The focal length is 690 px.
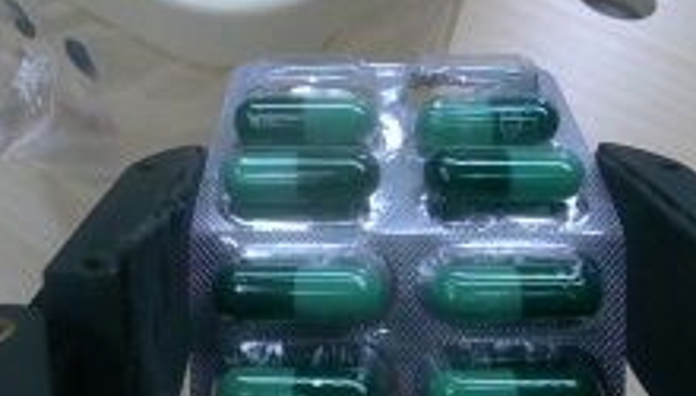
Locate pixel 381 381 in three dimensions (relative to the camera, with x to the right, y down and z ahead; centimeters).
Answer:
(0.4, 2.0, 7.9)

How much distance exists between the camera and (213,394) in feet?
0.26

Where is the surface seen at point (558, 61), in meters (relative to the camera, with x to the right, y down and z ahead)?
(0.114, -0.074, 0.371)

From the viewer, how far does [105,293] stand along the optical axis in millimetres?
67

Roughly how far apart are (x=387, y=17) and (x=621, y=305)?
12.8 cm

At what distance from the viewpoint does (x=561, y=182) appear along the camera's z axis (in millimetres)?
82

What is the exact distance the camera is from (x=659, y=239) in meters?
0.08

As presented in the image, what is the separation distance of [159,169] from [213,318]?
2.2 centimetres

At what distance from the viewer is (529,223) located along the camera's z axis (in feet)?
0.27

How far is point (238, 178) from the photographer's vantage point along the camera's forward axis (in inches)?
3.21

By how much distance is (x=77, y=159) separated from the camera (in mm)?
198

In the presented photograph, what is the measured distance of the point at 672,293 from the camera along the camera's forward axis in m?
0.08

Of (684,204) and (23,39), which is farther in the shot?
(23,39)

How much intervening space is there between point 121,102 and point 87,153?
23 mm

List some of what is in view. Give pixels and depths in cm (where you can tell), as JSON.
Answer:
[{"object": "blister pack", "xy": [409, 286], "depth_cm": 8.0}, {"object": "clear plastic bag", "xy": [4, 80]}]

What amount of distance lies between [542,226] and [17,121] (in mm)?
172

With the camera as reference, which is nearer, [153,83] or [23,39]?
[153,83]

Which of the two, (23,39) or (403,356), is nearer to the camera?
(403,356)
